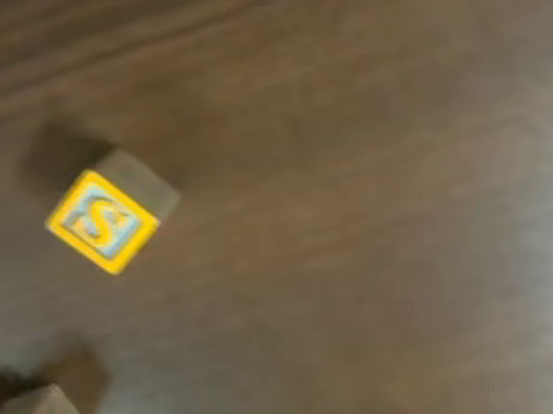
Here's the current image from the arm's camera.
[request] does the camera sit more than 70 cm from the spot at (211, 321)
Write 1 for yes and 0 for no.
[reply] 0
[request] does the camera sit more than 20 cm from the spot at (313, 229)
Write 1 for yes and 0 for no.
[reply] 1
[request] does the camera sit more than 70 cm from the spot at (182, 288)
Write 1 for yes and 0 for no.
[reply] 0
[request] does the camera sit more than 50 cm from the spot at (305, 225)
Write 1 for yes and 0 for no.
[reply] 0
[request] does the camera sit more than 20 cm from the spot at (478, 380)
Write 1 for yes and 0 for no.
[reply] 1
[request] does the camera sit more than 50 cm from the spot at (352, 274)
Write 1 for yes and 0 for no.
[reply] 0
